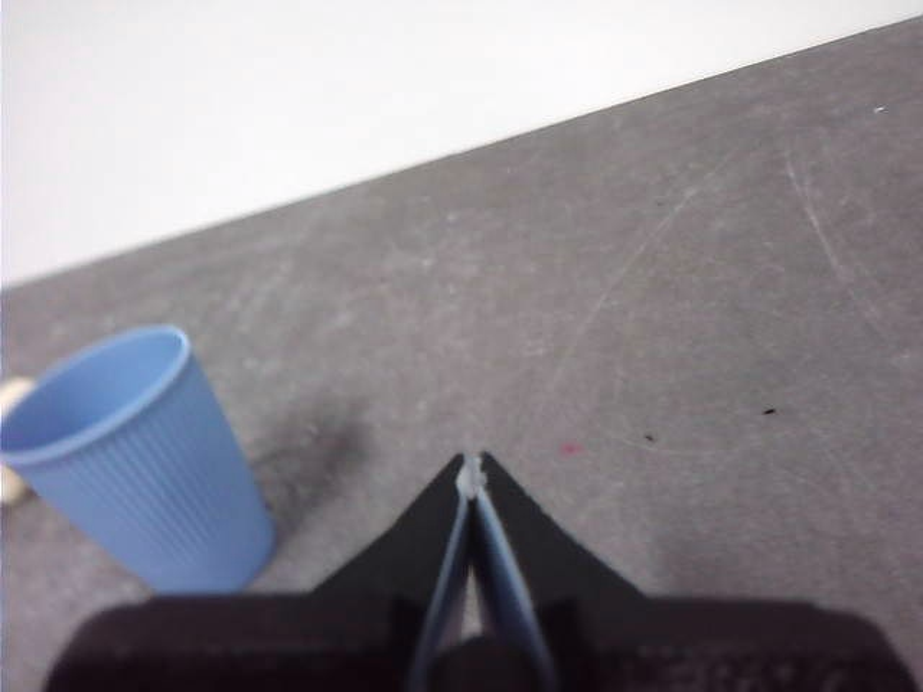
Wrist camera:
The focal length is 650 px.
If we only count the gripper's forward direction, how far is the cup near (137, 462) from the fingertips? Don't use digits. Four inches
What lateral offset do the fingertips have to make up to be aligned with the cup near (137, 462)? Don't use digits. Left five inches
